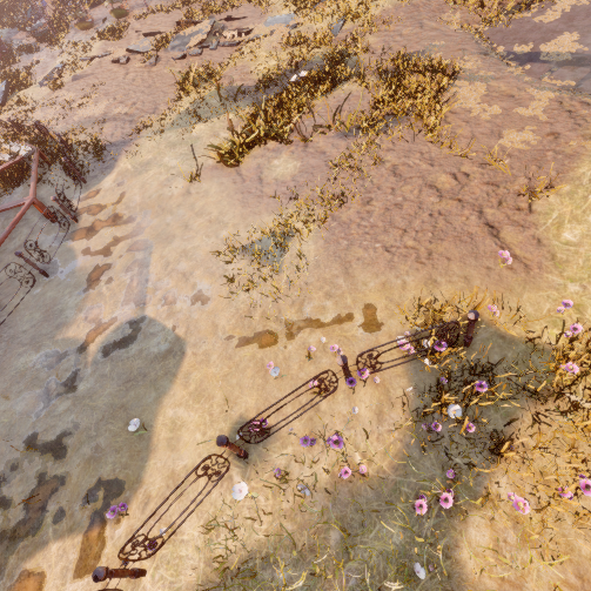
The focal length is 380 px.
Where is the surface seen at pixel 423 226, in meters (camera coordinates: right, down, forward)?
(2.67, -1.44, 7.64)

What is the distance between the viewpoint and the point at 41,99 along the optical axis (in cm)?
1840

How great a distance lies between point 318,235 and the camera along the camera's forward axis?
27.3 feet

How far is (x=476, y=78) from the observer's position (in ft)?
33.2

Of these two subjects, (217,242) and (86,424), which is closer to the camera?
(86,424)

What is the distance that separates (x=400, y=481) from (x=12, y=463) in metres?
6.84

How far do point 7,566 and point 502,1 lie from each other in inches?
784

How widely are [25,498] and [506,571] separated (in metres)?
7.44

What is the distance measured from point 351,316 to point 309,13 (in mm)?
15941

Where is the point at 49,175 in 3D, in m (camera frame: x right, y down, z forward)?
(-8.18, -4.02, 13.03)

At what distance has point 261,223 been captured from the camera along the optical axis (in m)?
9.01

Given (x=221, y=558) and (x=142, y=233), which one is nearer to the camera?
(x=221, y=558)

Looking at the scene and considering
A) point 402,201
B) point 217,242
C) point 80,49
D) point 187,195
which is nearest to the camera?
point 402,201

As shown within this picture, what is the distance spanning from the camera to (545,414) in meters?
5.12

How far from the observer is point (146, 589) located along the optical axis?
529 cm

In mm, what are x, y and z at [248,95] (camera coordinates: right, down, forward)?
(-1570, -6841, 12916)

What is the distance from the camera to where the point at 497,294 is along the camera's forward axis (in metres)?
6.31

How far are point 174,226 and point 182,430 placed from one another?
542cm

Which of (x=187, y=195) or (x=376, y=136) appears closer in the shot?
(x=376, y=136)

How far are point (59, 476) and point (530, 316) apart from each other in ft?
27.5

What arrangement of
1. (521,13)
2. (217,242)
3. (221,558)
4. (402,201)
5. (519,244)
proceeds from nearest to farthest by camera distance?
(221,558)
(519,244)
(402,201)
(217,242)
(521,13)

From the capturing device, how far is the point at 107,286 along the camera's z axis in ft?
30.3

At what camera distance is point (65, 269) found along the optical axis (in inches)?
398
